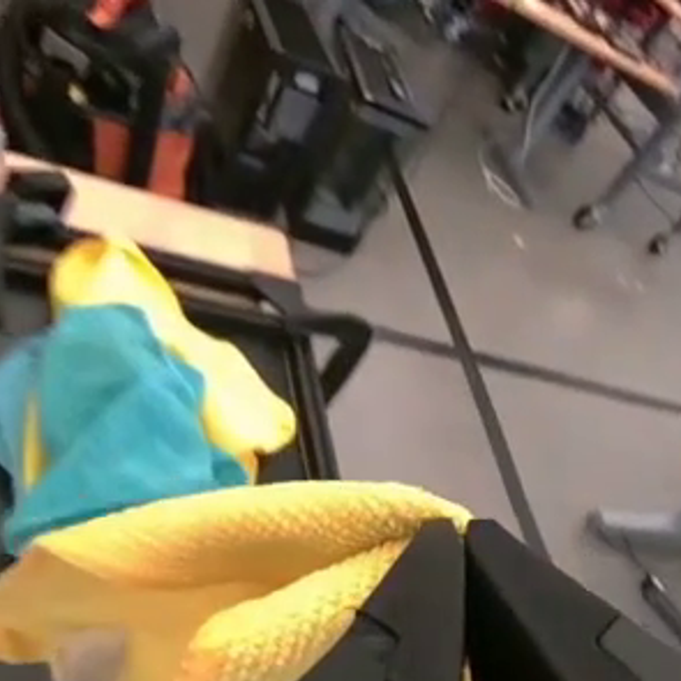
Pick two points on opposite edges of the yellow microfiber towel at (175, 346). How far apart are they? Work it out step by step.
True size ≈ 24.6 cm
Edge pixels: (63, 252), (289, 442)
Size in pixels = √((289 - 63)² + (442 - 252)²) = 295 px
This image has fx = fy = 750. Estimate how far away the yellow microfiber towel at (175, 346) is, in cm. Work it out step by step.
Distance from the camera = focal length × true size / size in pixels = 750 × 24.6 / 295 = 62.5 cm
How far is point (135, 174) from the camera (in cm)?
174.3
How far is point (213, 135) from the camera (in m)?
2.338
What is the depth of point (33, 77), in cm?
154.7
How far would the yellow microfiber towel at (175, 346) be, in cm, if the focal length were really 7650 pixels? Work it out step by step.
Distance from the camera = focal length × true size / size in pixels = 7650 × 24.6 / 295 = 637.9 cm
